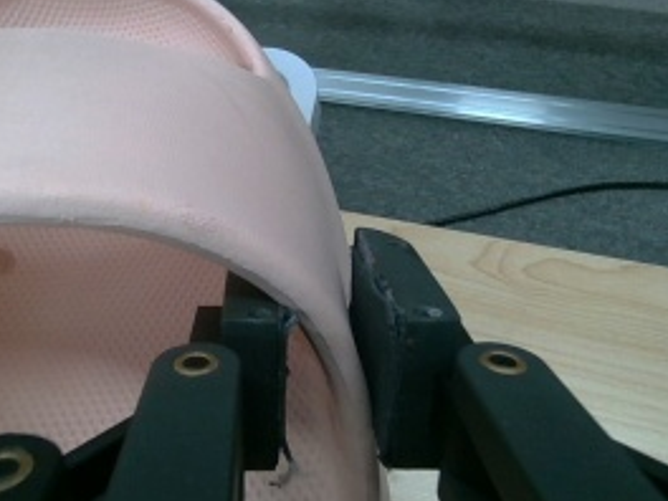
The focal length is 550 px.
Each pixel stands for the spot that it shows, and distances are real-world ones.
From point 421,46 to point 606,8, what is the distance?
17.02 inches

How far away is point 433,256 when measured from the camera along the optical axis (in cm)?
34.9

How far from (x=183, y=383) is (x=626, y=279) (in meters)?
0.329

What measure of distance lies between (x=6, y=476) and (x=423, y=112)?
1.226 meters

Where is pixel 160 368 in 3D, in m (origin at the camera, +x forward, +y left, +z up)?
(0.069, 0.023, -0.015)

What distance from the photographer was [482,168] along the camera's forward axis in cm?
114.9

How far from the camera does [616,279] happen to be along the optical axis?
0.338 meters

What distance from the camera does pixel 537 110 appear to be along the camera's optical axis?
120.9cm

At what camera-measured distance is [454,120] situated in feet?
3.958

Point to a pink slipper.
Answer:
[312, 259]

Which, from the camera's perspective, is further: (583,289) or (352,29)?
(352,29)

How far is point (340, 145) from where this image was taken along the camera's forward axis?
1.184 metres

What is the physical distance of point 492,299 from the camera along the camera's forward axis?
1.097 ft

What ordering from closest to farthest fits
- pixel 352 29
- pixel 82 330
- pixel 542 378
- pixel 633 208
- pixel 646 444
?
1. pixel 542 378
2. pixel 82 330
3. pixel 646 444
4. pixel 633 208
5. pixel 352 29

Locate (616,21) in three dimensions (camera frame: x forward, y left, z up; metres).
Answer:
(1.318, -0.635, 0.521)

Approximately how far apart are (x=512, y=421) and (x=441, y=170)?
1116mm

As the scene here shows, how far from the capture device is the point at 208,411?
62mm

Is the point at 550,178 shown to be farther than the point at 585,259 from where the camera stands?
Yes
